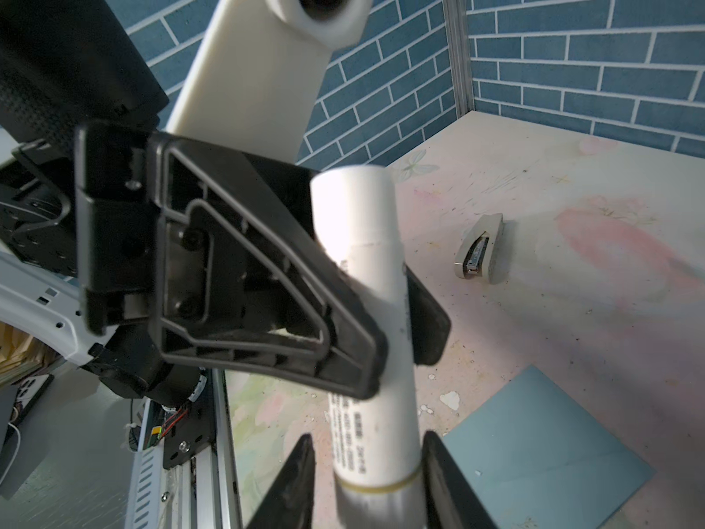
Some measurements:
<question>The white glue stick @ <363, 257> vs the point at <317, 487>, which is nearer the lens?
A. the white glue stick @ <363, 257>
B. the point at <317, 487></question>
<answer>A</answer>
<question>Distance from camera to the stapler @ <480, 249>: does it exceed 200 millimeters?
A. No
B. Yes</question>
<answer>B</answer>
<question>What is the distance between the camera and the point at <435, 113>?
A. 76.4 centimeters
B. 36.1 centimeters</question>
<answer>A</answer>
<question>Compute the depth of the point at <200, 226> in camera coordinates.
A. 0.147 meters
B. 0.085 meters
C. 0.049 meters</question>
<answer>B</answer>
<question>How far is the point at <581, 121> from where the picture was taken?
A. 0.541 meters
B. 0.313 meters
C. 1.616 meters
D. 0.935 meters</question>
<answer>A</answer>
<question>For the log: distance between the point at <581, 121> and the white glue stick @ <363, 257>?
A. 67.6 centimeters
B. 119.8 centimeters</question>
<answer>A</answer>
